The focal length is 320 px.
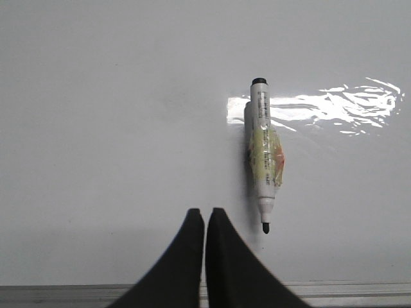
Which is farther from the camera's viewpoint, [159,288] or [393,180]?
[393,180]

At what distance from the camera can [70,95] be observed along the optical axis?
0.975 feet

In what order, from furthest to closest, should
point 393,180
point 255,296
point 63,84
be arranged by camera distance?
point 63,84, point 393,180, point 255,296

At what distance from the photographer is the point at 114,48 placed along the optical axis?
0.318 metres

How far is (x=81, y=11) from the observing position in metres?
0.333

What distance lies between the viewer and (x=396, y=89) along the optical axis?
1.006 feet

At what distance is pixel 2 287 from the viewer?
0.780 ft

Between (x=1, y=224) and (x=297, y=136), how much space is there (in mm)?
256

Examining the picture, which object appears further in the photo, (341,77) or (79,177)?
(341,77)

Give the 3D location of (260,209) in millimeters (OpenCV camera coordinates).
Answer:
(41, 53, 242)

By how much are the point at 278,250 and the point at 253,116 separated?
0.360 feet

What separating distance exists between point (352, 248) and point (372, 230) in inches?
0.92

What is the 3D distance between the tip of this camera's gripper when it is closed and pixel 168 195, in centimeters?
15.1

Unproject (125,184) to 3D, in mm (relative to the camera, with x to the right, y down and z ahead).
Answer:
(-68, 36, 266)

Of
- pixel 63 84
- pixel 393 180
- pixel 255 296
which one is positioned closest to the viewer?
pixel 255 296

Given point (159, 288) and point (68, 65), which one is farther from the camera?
point (68, 65)

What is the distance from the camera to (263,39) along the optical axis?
1.065ft

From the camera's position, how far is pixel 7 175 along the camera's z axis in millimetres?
268

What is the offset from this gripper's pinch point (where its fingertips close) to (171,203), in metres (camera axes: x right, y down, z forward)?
(-0.028, 0.019, 0.145)

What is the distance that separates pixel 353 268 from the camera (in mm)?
246

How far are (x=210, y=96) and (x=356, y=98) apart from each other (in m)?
0.139

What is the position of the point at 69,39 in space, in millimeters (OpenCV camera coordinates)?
(-137, -103, 320)

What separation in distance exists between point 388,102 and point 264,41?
131 millimetres

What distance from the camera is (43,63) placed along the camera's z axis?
30.9 centimetres

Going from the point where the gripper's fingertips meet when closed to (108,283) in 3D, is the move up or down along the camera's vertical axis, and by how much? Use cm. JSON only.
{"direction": "down", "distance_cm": 7.3}

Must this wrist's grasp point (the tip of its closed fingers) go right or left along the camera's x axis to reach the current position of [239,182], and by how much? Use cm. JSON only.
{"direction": "right", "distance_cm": 2.9}

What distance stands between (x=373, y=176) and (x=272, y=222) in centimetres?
9.8
